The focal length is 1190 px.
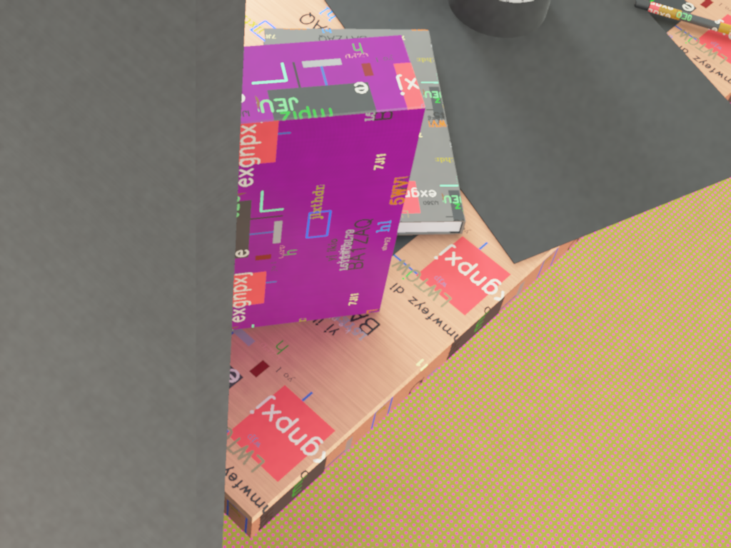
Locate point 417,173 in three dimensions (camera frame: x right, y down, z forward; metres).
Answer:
(0.039, -0.075, 0.896)

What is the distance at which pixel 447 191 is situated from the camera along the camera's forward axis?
0.889 meters

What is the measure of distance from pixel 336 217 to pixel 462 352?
1.205 m

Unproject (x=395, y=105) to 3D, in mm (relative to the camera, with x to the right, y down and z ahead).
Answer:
(17, -94, 667)

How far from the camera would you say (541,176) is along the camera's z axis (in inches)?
36.61

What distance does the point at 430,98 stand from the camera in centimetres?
94.3

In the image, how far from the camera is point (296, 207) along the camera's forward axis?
720 millimetres

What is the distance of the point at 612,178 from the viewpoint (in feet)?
3.076

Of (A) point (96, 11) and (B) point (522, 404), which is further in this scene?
(B) point (522, 404)

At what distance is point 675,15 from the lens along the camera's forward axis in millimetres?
1049

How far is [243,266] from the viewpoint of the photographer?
0.758 meters

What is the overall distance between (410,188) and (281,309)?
14.8 cm

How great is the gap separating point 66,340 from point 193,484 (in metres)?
0.098

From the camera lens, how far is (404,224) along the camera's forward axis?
0.873 metres

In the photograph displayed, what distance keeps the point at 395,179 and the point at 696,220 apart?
5.031ft

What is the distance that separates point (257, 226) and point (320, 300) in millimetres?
103

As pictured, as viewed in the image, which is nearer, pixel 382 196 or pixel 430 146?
pixel 382 196

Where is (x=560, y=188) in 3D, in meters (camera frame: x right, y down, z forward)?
(0.151, -0.067, 0.925)

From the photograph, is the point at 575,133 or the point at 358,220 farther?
the point at 575,133

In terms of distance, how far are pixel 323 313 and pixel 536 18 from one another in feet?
1.160

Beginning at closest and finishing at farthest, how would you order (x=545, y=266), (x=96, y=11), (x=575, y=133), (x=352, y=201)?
(x=96, y=11) < (x=352, y=201) < (x=545, y=266) < (x=575, y=133)

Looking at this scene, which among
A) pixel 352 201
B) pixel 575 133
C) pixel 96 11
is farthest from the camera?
pixel 575 133

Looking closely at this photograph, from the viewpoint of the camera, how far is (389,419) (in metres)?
1.833
